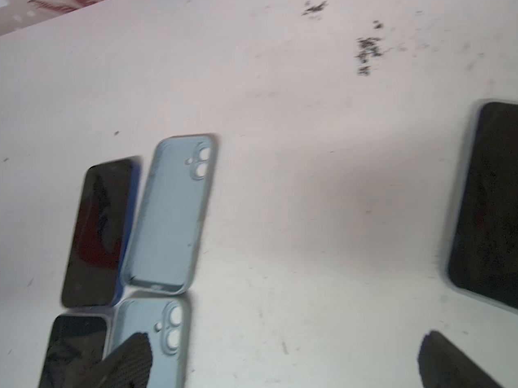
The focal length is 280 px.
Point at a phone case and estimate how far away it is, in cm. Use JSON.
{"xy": [161, 256], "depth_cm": 27.3}
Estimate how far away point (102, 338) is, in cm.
25.2
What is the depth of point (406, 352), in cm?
19.7
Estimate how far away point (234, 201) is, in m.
0.27
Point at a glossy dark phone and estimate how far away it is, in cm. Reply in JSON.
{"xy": [509, 261], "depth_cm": 19.0}
